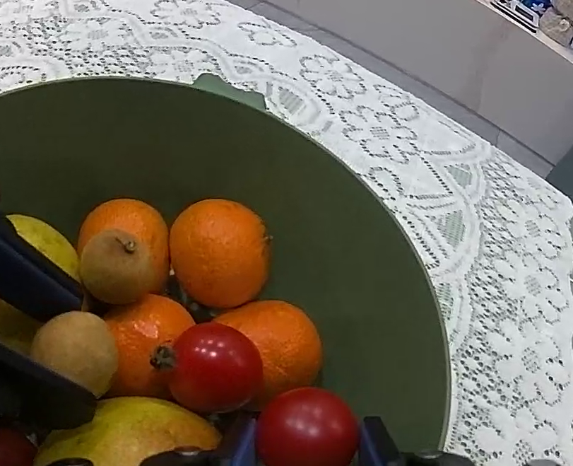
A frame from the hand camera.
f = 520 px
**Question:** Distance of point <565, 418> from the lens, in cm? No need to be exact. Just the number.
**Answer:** 27

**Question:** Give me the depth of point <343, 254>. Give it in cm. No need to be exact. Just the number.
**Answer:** 21

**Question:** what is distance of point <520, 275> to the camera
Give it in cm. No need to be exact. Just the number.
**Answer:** 34

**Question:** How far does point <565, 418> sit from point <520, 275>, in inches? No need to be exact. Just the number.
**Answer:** 4

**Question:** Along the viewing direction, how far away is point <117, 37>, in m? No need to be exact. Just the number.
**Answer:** 0.37

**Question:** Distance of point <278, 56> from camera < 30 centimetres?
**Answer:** No

